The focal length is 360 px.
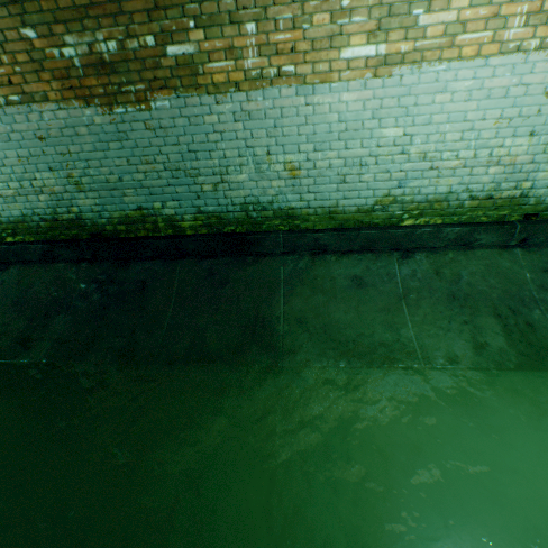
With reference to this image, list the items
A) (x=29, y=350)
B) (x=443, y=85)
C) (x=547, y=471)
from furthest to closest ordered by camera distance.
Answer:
(x=29, y=350), (x=443, y=85), (x=547, y=471)

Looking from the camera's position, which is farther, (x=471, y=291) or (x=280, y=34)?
(x=471, y=291)

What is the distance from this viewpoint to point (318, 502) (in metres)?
2.63

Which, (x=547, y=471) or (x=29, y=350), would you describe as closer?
(x=547, y=471)

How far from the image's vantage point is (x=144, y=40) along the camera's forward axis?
9.95 ft

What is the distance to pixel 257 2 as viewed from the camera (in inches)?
111

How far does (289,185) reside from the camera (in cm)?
389

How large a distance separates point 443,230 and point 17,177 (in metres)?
4.90

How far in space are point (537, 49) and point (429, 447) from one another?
3.35 m

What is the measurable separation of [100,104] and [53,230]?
1855 mm

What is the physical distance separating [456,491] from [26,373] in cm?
397

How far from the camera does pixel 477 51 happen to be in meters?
3.04

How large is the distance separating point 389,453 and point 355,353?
0.86m

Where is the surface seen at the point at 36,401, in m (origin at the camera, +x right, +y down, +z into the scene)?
(-2.28, 1.21, 3.40)

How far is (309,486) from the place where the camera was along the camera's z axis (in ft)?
8.90

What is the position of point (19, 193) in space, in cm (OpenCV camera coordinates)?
(-309, -98, 409)

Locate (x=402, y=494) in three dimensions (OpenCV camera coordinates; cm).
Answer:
(86, 149, 265)

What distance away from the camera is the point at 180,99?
3.36 metres

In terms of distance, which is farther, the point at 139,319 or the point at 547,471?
the point at 139,319

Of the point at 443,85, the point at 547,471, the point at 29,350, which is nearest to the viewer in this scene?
the point at 547,471

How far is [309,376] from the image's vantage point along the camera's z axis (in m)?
3.45

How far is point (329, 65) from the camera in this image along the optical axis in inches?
124

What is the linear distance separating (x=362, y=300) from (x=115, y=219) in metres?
3.05
